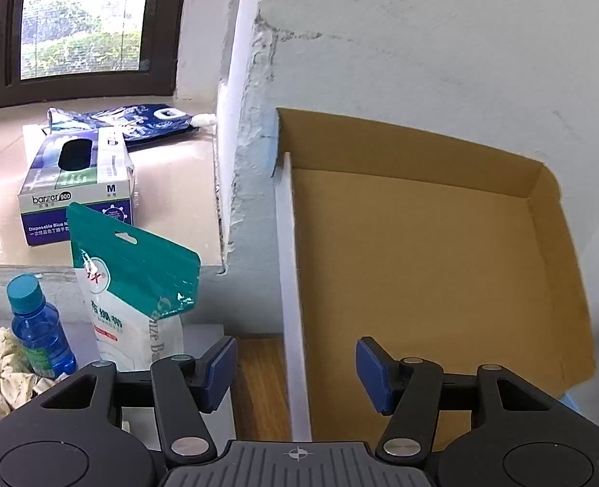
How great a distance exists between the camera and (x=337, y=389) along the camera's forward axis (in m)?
0.24

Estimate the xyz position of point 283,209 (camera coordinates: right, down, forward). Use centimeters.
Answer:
(-1.1, -2.3, 24.4)

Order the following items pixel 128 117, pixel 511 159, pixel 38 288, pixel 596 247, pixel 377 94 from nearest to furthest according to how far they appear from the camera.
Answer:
pixel 38 288
pixel 377 94
pixel 511 159
pixel 596 247
pixel 128 117

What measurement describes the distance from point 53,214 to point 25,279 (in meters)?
0.12

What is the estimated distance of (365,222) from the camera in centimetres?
29.6

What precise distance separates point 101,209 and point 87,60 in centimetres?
93.0

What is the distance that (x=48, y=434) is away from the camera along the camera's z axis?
0.05 metres

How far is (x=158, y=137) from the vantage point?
0.61 meters

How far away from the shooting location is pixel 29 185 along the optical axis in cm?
29.9

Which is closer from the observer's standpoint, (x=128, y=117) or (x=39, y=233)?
(x=39, y=233)

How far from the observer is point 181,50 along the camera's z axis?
2.991ft

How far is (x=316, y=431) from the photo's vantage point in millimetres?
224

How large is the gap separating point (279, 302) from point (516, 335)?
254 mm

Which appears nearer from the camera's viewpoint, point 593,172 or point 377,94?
point 377,94

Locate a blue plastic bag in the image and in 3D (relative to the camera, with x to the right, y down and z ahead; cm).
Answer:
(132, 120), at (-35.7, -26.6, 68.5)

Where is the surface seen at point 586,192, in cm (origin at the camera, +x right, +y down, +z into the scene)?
(43.3, -8.1, 41.3)

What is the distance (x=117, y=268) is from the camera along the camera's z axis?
0.23m

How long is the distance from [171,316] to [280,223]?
0.318ft
